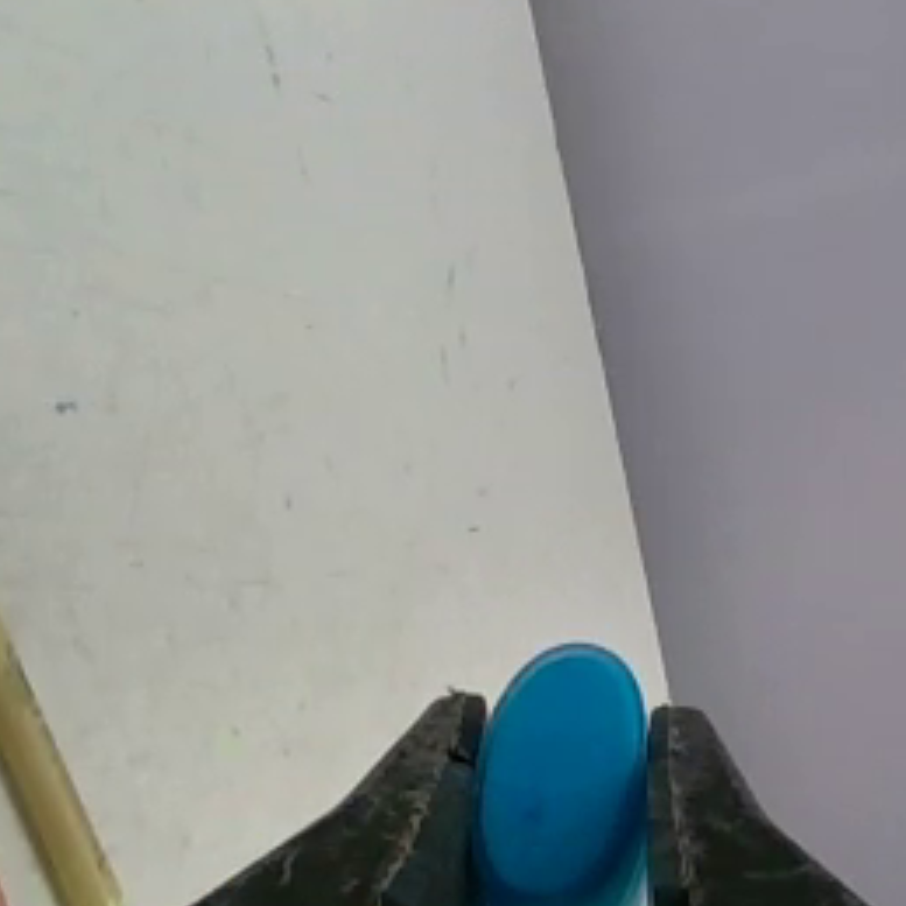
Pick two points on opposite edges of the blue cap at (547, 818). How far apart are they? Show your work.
True size ~ 1.3 cm
Edges: (477, 818), (648, 818)
Size in pixels = 648 - 477 = 171 px
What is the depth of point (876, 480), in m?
0.754
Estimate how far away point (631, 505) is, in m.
0.741
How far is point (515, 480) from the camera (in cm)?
60.6
